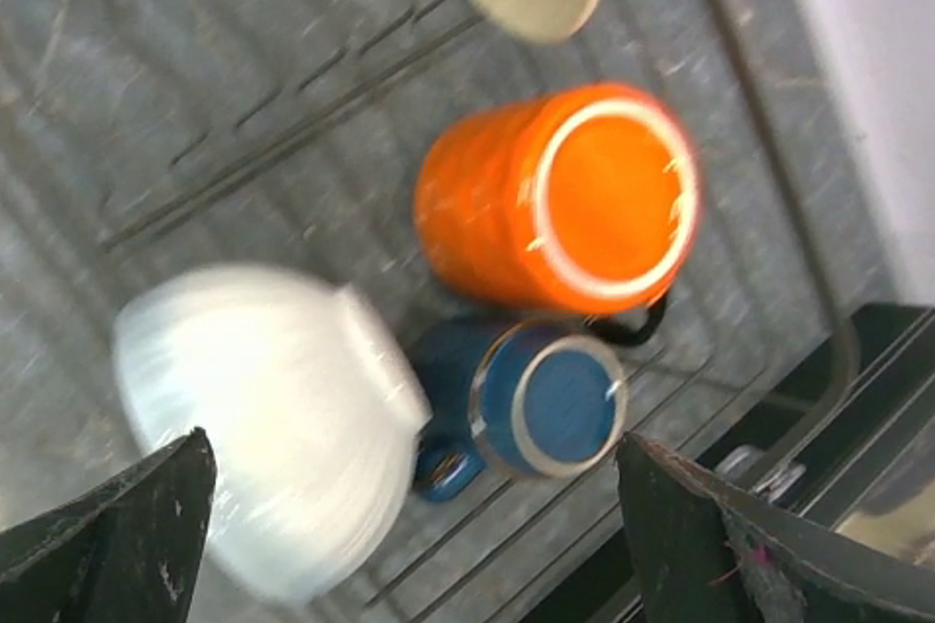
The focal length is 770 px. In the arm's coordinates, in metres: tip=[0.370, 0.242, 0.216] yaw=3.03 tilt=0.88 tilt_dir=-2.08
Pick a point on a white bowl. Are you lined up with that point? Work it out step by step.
White bowl: pixel (263, 355)
Spot straight below the gripper: (299, 401)
Offset right in the image ≈ -0.009 m
Offset up in the image ≈ 0.013 m
Image right, in the arm's axes = (cos(yaw), sin(yaw)) = (cos(3.03), sin(3.03)) = (-0.994, 0.111)
Image up, in the arm's axes = (-sin(yaw), cos(yaw)) = (-0.111, -0.994)
Move = offset right × image right + offset up × image up = -0.009 × (-0.994, 0.111) + 0.013 × (-0.111, -0.994) = (0.008, -0.014) m
New position = tip + move = (0.370, 0.242) + (0.008, -0.014) = (0.378, 0.228) m
Length of the move = √(0.008² + (-0.014)²) = 0.016 m
Lined up (within 0.02 m)? 0.016 < 0.02, so yes
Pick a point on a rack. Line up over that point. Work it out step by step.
Rack: pixel (206, 69)
Spot straight below the gripper: (299, 401)
Offset right in the image ≈ -0.003 m
Offset up in the image ≈ 0.122 m
Image right, in the arm's axes = (cos(yaw), sin(yaw)) = (cos(3.03), sin(3.03)) = (-0.994, 0.111)
Image up, in the arm's axes = (-sin(yaw), cos(yaw)) = (-0.111, -0.994)
Move = offset right × image right + offset up × image up = -0.003 × (-0.994, 0.111) + 0.122 × (-0.111, -0.994) = (-0.011, -0.122) m
New position = tip + move = (0.370, 0.242) + (-0.011, -0.122) = (0.359, 0.120) m
Length of the move = √((-0.011)² + (-0.122)²) = 0.122 m
Already lined up (within 0.02 m)? 0.122 ≥ 0.02, so no
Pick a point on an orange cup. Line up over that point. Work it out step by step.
Orange cup: pixel (555, 202)
Spot straight below the gripper: (299, 401)
Offset right in the image ≈ 0.096 m
Offset up in the image ≈ 0.061 m
Image right, in the arm's axes = (cos(yaw), sin(yaw)) = (cos(3.03), sin(3.03)) = (-0.994, 0.111)
Image up, in the arm's axes = (-sin(yaw), cos(yaw)) = (-0.111, -0.994)
Move = offset right × image right + offset up × image up = 0.096 × (-0.994, 0.111) + 0.061 × (-0.111, -0.994) = (-0.102, -0.050) m
New position = tip + move = (0.370, 0.242) + (-0.102, -0.050) = (0.268, 0.192) m
Length of the move = √((-0.102)² + (-0.050)²) = 0.114 m
Already lined up (within 0.02 m)? 0.114 ≥ 0.02, so no
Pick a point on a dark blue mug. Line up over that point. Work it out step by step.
Dark blue mug: pixel (530, 394)
Spot straight below the gripper: (299, 401)
Offset right in the image ≈ 0.091 m
Offset up in the image ≈ -0.007 m
Image right, in the arm's axes = (cos(yaw), sin(yaw)) = (cos(3.03), sin(3.03)) = (-0.994, 0.111)
Image up, in the arm's axes = (-sin(yaw), cos(yaw)) = (-0.111, -0.994)
Move = offset right × image right + offset up × image up = 0.091 × (-0.994, 0.111) + (-0.007) × (-0.111, -0.994) = (-0.090, 0.017) m
New position = tip + move = (0.370, 0.242) + (-0.090, 0.017) = (0.280, 0.259) m
Length of the move = √((-0.090)² + 0.017²) = 0.092 m
Already lined up (within 0.02 m)? 0.092 ≥ 0.02, so no
